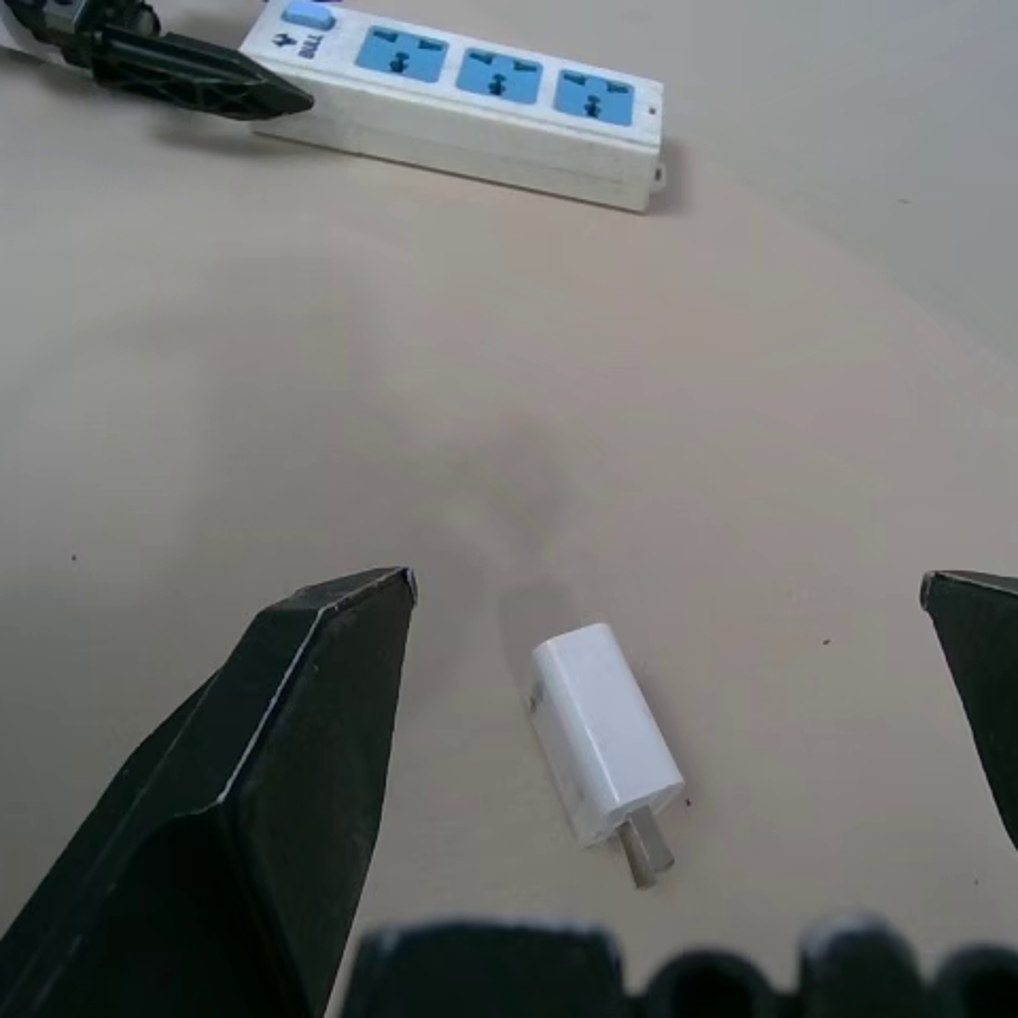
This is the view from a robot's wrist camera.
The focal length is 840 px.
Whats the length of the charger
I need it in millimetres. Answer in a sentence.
The span of the charger along its longest direction is 67mm.
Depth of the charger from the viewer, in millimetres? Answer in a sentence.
The distance between the lens and the charger is 210mm.
